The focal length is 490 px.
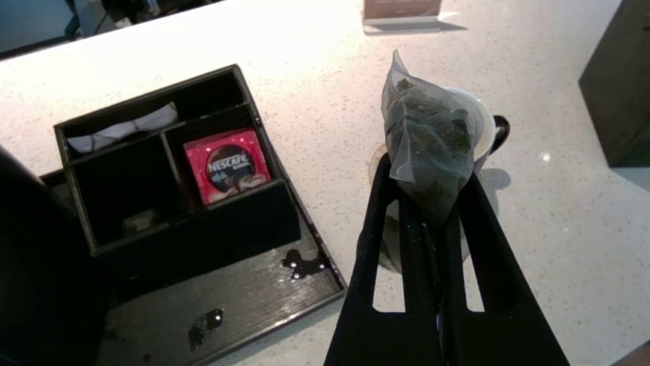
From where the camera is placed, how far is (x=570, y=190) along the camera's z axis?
0.49m

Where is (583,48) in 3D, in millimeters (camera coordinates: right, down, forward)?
(336, -176, 597)

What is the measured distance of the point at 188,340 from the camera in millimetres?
435

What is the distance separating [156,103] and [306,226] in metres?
0.18

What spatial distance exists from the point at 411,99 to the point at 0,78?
634mm

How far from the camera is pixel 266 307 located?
446 mm

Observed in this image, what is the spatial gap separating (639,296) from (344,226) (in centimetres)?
29.2

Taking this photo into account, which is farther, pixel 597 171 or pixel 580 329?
pixel 597 171

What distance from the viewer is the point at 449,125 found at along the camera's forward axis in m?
0.11

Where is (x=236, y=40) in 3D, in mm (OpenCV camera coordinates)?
(-107, -180, 630)

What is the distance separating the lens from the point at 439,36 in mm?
618

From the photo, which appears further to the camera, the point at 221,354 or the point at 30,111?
the point at 30,111

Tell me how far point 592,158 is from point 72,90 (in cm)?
59.4

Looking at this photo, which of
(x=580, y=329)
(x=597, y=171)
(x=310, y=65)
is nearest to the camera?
(x=580, y=329)

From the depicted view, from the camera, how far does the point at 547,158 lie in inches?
20.33

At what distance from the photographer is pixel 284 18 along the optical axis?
0.65 meters

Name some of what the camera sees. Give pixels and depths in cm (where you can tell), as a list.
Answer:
- cup [489,130]
- red packet [227,166]: 46.4 cm
- tea bag [429,129]: 10.9 cm

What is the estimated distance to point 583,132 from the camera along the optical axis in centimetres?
52.9
